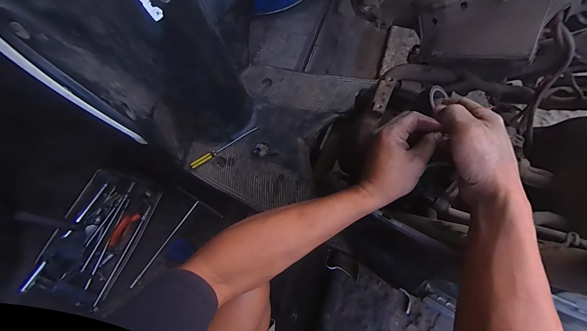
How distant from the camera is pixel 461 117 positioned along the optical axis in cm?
27.7

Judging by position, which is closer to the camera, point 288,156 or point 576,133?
point 576,133

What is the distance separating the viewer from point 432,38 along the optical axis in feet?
1.384

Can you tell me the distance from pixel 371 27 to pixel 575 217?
1146mm

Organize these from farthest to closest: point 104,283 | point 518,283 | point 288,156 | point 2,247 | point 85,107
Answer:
point 2,247
point 104,283
point 288,156
point 85,107
point 518,283

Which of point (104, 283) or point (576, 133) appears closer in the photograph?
point (576, 133)

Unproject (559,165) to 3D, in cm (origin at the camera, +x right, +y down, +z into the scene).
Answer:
(37.6, 0.0, 38.4)

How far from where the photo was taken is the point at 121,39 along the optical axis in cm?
41.6

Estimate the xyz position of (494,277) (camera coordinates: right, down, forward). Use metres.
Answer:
(0.182, 0.101, 0.246)

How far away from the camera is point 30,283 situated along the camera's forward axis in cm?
70.7

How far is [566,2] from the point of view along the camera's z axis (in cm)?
34.0

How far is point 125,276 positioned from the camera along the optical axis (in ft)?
2.448

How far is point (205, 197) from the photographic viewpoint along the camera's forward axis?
35.87 inches

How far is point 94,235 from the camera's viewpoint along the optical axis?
775 mm

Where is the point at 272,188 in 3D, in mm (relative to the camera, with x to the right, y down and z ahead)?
(-47, 51, 610)

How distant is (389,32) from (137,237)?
1202mm

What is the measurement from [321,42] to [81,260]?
1.110 metres

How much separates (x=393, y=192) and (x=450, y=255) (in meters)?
0.097

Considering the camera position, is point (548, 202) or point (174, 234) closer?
point (548, 202)

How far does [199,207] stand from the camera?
0.845 metres

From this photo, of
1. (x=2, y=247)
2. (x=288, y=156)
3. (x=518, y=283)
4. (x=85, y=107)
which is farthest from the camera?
(x=2, y=247)

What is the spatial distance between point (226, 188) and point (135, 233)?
0.354 meters

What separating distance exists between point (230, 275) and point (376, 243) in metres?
0.230
